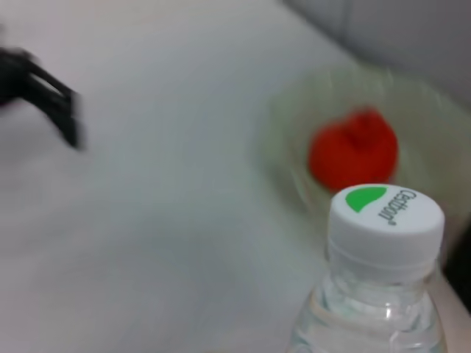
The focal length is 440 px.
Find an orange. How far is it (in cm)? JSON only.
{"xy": [354, 150], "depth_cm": 42.5}
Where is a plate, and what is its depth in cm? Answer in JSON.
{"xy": [294, 118], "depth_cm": 49.6}
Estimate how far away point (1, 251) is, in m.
0.39
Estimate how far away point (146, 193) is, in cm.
44.0
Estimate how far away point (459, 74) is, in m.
0.52
